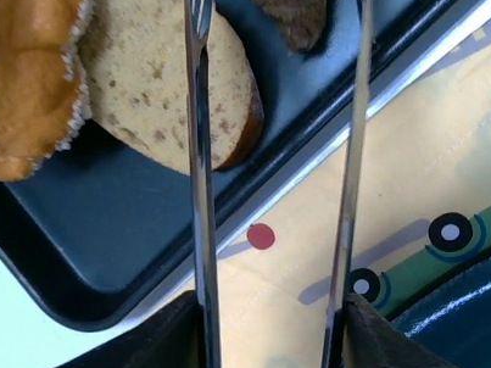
- Tell me: which way should the gripper move sideways to avoid the black tray seen at (91, 233), left or right?
- Right
- When the cut bread slice seen at (132, 49) is moved to the black tray seen at (91, 233), is the motion up or down in the image?
- Down
- Suppose the gripper slides to the right. Is it moving away from the cut bread slice seen at (132, 49)? (yes/no)
- Yes
- Would the fingertips undershoot the level of the cut bread slice seen at (132, 49) were the gripper moved 6.1 cm forward along its axis? (yes/no)
- Yes
